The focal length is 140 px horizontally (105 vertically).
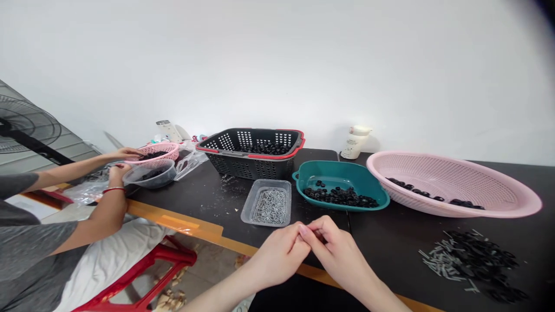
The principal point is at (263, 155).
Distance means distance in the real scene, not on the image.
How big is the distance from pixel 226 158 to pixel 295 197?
28.2 centimetres

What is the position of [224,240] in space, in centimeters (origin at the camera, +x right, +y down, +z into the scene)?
(-9.7, 27.7, 34.0)

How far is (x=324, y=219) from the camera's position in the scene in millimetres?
209

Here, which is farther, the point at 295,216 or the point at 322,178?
the point at 322,178

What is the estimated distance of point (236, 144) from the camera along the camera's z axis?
68.3 cm

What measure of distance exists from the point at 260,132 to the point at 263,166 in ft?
0.777

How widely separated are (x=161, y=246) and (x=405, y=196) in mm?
1263

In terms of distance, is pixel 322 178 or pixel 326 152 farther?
pixel 326 152

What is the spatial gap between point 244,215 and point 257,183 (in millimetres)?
124

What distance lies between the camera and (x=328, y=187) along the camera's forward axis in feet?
1.497

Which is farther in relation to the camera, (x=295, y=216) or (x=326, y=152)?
(x=326, y=152)

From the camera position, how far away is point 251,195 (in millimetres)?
394

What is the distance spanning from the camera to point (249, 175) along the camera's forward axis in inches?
20.09

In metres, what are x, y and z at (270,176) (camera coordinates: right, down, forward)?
(0.021, 0.092, 0.469)

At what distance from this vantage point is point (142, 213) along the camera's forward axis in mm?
440

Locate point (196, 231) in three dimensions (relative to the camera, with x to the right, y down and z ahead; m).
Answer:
(-0.178, 0.264, 0.363)

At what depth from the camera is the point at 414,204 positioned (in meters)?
0.340

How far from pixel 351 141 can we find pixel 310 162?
22.3cm

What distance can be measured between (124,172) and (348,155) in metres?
0.918

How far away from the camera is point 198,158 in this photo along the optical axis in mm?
660

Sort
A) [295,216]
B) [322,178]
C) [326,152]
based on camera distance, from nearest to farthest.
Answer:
[295,216] → [322,178] → [326,152]

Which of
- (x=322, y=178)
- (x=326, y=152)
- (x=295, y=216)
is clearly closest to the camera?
(x=295, y=216)

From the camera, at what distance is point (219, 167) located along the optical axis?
54.4cm
